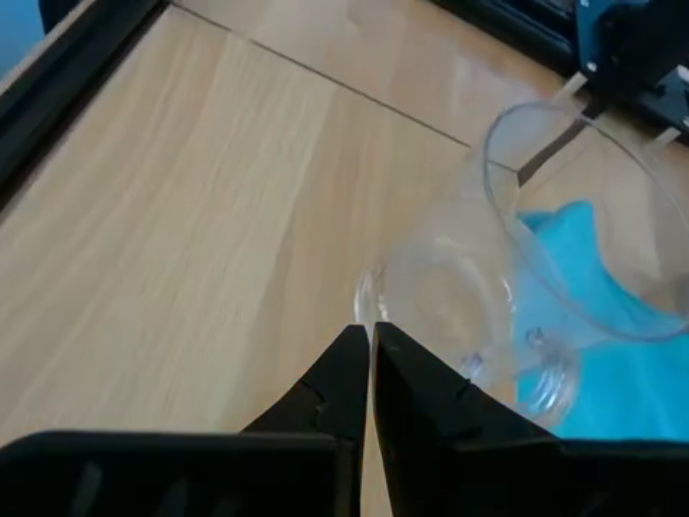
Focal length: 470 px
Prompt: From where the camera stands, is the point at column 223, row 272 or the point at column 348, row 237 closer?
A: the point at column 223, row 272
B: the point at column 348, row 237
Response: A

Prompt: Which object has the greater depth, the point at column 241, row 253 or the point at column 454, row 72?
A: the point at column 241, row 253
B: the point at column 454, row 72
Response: B

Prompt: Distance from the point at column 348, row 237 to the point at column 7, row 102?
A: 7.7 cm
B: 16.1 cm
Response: B

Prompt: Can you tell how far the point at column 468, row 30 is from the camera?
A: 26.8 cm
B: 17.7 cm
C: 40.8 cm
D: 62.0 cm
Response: C

